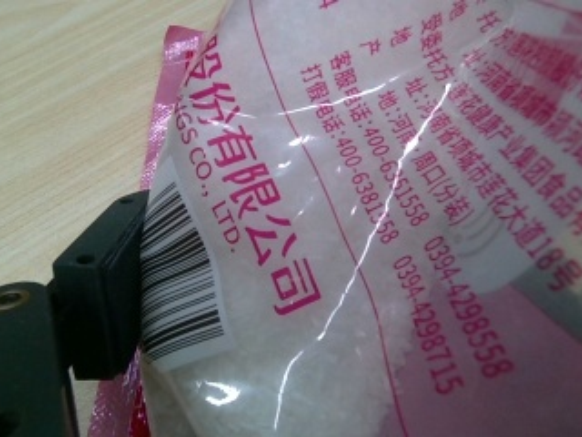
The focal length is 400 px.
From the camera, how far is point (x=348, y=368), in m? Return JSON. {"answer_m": 0.052}
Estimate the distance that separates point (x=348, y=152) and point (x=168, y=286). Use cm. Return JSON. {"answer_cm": 3.7}
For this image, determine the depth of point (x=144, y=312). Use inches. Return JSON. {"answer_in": 2.8}
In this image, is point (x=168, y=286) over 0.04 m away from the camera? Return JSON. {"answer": true}
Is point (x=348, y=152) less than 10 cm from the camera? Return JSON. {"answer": true}
